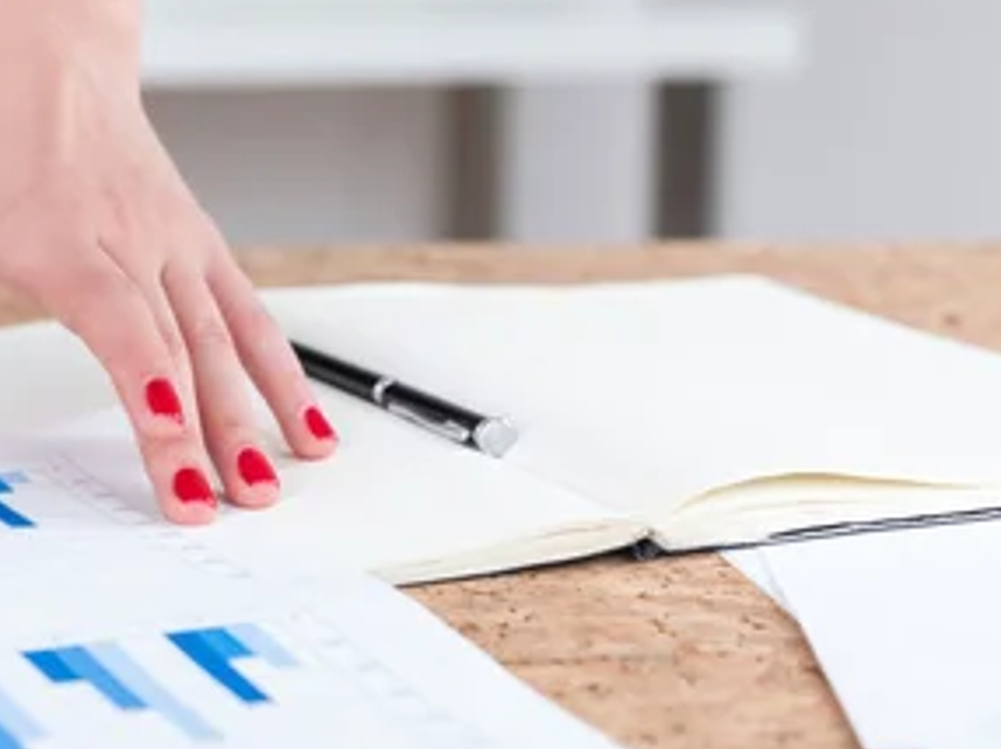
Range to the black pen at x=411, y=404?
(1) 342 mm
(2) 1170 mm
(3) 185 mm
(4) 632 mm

(2)

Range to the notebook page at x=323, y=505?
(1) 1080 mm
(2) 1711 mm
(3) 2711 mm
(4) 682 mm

(1)

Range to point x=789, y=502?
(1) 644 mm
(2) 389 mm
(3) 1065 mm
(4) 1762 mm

(3)

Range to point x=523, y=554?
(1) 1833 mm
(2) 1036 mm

(2)

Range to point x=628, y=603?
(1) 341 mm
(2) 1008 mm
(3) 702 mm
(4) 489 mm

(2)

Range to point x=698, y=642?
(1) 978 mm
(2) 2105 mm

(1)

